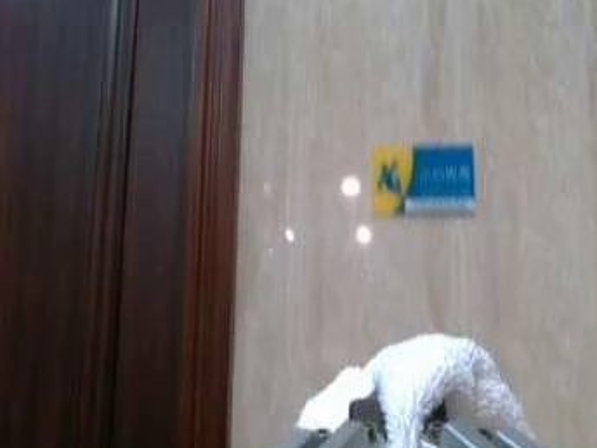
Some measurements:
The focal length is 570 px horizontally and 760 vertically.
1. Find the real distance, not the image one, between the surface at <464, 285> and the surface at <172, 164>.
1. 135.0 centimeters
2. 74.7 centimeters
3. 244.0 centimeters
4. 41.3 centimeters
4
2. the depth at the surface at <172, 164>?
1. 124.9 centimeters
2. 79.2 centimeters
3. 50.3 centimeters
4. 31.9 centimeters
2
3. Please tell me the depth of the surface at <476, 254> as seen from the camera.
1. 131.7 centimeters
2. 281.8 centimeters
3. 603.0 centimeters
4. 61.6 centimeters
4
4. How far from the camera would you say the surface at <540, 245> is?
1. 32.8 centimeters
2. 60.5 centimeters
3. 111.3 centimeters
2
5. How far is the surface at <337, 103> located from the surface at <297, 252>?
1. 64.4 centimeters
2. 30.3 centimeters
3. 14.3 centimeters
3
